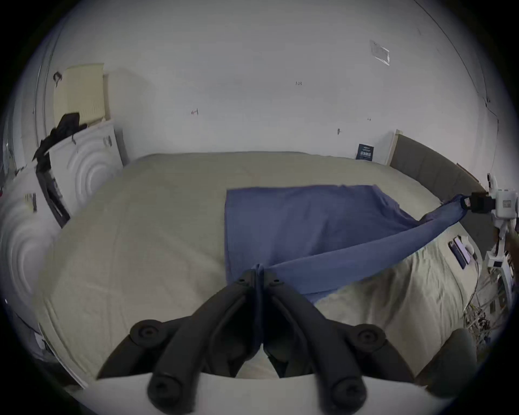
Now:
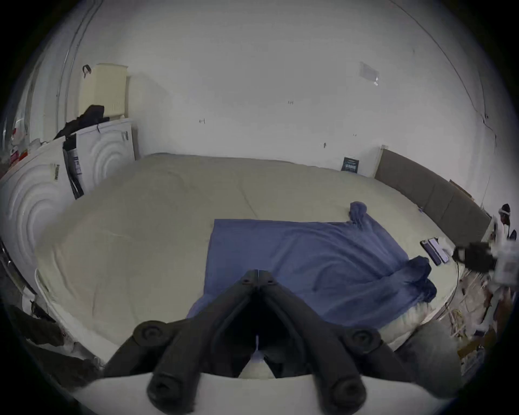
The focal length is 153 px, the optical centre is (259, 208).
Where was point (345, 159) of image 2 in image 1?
[360, 146]
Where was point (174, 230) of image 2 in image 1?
[177, 282]
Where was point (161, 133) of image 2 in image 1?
[149, 131]
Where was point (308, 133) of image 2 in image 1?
[320, 119]
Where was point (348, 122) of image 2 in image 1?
[361, 106]
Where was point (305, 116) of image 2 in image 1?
[316, 100]
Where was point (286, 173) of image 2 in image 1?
[303, 169]
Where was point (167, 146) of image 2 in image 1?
[158, 146]
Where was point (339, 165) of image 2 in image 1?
[353, 153]
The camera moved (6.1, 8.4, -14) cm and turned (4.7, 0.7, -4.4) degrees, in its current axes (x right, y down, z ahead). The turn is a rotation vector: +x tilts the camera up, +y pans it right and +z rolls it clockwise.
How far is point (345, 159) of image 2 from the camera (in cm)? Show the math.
Match in image 1: (360, 146)
Lens distortion: too large to triangulate
Depth by eye ≈ 116.4 cm
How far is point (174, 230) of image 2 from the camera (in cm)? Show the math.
Match in image 1: (177, 282)
Lens distortion: too large to triangulate
Depth by eye ≈ 36.1 cm
